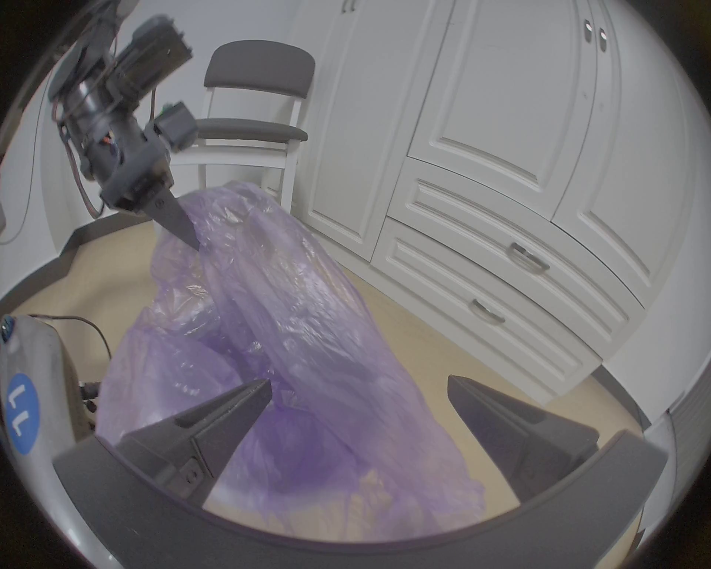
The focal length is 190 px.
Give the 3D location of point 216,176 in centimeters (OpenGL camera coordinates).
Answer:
(-80.2, 62.8, -85.7)

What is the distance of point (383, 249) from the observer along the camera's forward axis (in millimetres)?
622

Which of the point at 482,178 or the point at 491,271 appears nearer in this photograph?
the point at 482,178

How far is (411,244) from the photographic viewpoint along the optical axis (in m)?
0.55

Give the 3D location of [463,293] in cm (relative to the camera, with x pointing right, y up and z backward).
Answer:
(30.6, -2.2, -50.2)

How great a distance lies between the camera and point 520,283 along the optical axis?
15.32 inches

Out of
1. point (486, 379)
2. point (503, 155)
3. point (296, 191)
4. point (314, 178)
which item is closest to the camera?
point (503, 155)

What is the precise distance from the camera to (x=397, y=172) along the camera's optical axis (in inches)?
19.49

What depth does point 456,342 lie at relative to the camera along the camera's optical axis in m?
0.57

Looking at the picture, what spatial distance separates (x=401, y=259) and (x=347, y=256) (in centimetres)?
23.3

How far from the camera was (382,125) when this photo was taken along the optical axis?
459 millimetres

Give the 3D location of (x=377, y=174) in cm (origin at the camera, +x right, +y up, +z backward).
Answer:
(6.7, 33.8, -53.4)

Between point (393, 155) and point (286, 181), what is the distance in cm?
31.0

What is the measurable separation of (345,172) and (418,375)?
66.5cm

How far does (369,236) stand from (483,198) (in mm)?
365

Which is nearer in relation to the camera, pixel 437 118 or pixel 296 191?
pixel 437 118

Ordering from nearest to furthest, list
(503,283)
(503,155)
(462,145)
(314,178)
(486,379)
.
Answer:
1. (503,155)
2. (462,145)
3. (503,283)
4. (486,379)
5. (314,178)

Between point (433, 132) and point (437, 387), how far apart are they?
65.6 centimetres

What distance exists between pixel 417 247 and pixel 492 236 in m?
0.21

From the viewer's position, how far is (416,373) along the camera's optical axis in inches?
18.13

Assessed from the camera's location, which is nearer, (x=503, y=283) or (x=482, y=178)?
(x=482, y=178)

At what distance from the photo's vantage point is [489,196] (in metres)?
0.37

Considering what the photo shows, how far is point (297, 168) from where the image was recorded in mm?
728
